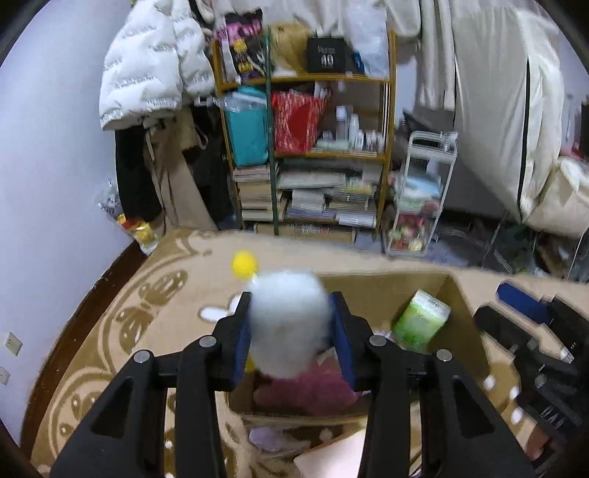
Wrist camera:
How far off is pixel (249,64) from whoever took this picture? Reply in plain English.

Pixel (249,64) is at a depth of 27.3 inches.

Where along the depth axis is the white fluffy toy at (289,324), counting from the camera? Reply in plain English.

From the viewpoint of this photo, the white fluffy toy at (289,324) is 3.7 inches away.

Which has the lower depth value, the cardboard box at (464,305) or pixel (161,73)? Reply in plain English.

Of pixel (161,73) and the cardboard box at (464,305), the one nearer the lens is the cardboard box at (464,305).

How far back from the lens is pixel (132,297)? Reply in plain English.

Pixel (132,297) appears at a camera distance of 14.6 inches.

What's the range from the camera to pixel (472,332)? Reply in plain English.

Pixel (472,332) is at a depth of 6.8 inches.

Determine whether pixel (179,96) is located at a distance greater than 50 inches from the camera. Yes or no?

No.

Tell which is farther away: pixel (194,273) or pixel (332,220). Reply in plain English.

Of the pair pixel (194,273) and pixel (332,220), the one farther out is pixel (332,220).

